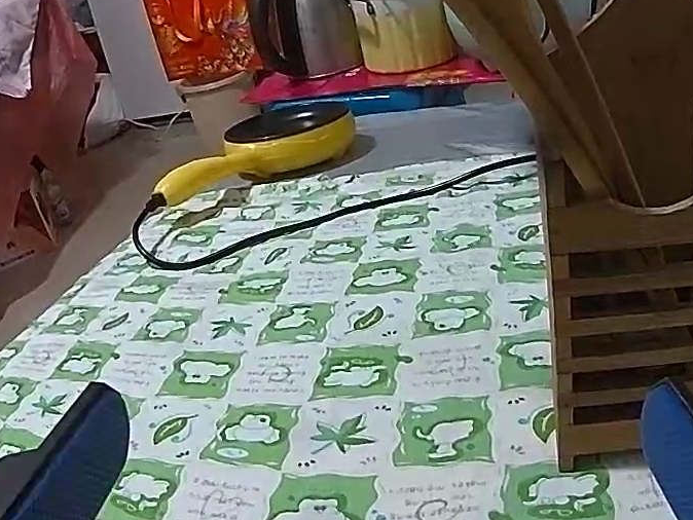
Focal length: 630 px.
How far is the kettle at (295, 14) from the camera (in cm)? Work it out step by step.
Physical size ~ 16.1 cm
Edges: (250, 21), (348, 7)
Apparent size = sqrt((348 - 250)**2 + (21 - 7)**2) = 99 px
Depth = focal length * physical size / apparent size = 630 * 16.1 / 99 = 102.5 cm
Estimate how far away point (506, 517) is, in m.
0.221
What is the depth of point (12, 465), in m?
0.078
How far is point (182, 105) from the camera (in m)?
2.508
